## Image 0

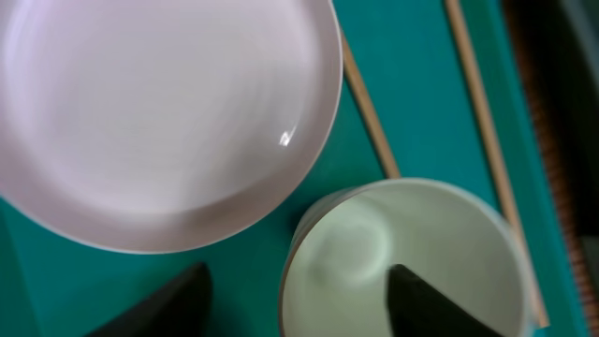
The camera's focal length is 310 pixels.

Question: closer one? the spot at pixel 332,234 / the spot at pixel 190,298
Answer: spot at pixel 190,298

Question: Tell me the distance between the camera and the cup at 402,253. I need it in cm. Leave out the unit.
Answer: 15.9

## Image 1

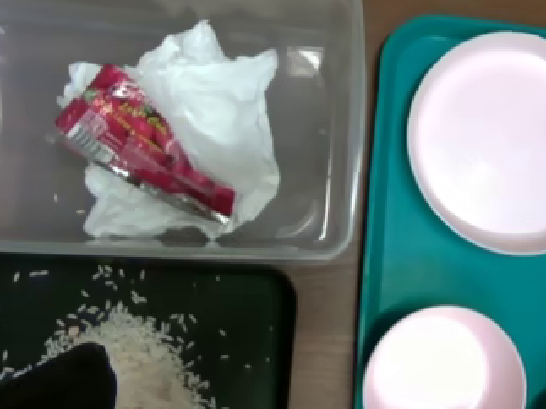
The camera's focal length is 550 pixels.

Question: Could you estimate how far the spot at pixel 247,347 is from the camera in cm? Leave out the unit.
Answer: 43.6

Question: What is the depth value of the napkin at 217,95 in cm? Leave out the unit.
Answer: 43.3

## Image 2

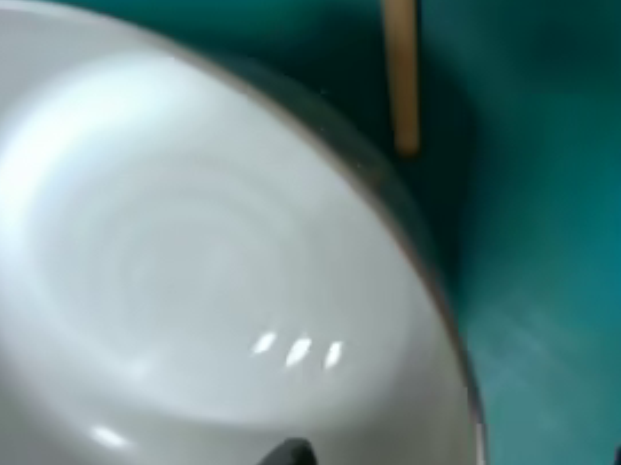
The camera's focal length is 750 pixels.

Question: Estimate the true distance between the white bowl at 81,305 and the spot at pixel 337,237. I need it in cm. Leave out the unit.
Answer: 5.7

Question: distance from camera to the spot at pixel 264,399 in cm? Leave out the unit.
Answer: 15.7

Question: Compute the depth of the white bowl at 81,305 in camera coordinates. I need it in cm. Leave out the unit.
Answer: 16.0

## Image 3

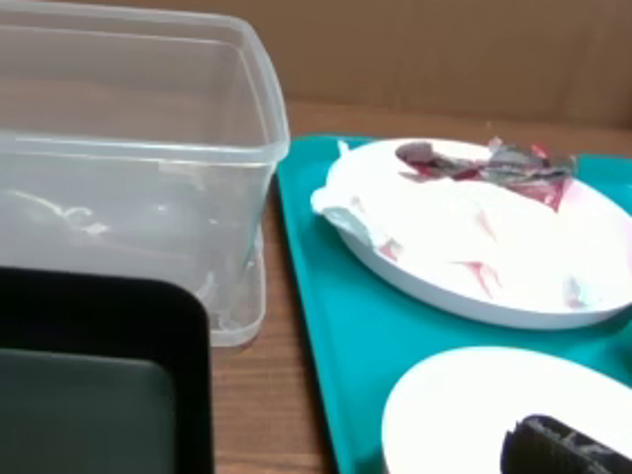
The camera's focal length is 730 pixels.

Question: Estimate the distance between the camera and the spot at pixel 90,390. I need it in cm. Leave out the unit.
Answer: 30.8

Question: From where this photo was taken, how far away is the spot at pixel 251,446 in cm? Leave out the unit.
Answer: 31.0

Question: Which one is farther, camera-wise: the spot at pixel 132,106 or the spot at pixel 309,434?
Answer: spot at pixel 132,106

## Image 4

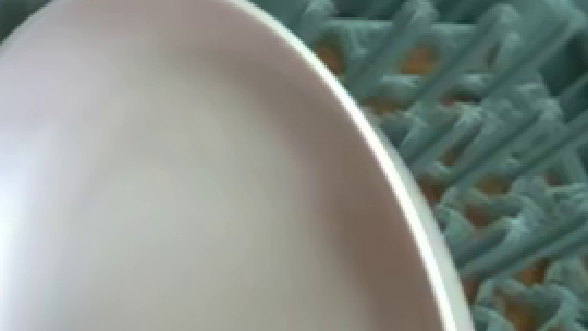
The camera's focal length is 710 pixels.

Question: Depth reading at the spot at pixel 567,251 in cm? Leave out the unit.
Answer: 36.2

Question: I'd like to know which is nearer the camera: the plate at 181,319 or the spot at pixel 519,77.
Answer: plate at 181,319

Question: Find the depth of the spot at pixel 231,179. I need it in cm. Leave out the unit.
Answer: 14.7

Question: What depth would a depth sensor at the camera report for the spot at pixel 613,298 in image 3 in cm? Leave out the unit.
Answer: 43.5

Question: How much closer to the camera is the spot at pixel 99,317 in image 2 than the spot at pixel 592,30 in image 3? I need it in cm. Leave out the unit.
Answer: 47.5

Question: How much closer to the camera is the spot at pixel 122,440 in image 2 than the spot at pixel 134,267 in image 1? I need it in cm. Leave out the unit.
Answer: 27.6

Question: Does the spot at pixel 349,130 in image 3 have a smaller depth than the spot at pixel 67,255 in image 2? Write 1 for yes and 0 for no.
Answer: 0

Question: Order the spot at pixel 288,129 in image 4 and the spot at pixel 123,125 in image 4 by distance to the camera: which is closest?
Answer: spot at pixel 288,129 in image 4

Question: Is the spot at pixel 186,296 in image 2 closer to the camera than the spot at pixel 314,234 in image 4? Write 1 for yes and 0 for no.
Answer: 0

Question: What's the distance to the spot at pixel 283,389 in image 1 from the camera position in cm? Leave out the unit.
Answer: 43.3

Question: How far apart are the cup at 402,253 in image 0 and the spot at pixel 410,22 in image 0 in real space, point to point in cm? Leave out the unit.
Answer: 13.2

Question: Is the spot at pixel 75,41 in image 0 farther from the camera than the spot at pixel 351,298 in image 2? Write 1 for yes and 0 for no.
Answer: 1

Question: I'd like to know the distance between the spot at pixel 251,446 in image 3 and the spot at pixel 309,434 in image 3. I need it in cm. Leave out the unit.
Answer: 2.7

